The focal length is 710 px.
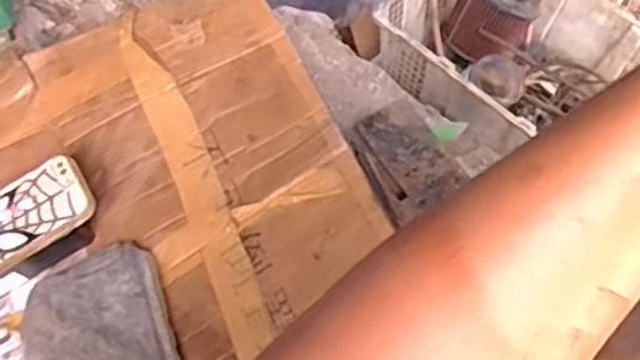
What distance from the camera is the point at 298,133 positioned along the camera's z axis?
77.3 centimetres

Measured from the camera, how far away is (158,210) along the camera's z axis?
782 mm

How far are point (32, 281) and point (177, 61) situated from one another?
0.907 feet

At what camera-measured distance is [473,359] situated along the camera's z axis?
242mm

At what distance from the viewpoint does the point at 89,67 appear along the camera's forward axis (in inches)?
33.18

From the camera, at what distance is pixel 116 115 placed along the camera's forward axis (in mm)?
823

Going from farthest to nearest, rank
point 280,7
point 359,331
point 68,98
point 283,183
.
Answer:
point 280,7
point 68,98
point 283,183
point 359,331

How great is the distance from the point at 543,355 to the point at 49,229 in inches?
23.74

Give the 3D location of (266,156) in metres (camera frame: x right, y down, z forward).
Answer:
(-0.056, -0.027, 0.778)

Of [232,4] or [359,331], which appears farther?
[232,4]

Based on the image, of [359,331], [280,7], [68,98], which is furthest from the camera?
[280,7]

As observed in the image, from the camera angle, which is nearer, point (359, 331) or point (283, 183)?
point (359, 331)

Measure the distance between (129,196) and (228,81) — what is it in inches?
6.49

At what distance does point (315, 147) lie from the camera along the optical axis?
29.60 inches

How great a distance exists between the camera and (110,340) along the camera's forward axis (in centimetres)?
71.8

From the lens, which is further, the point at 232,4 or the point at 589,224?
the point at 232,4

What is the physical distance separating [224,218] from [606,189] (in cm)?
54.8

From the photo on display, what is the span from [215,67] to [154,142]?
109 mm

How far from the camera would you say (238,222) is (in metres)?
0.755

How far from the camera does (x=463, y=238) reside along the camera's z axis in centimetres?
24.8

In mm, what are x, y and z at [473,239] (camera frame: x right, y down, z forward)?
(54, 20, 248)

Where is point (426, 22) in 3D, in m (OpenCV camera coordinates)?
(0.191, -0.283, 1.245)

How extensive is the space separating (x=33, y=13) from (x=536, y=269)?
3.010 ft
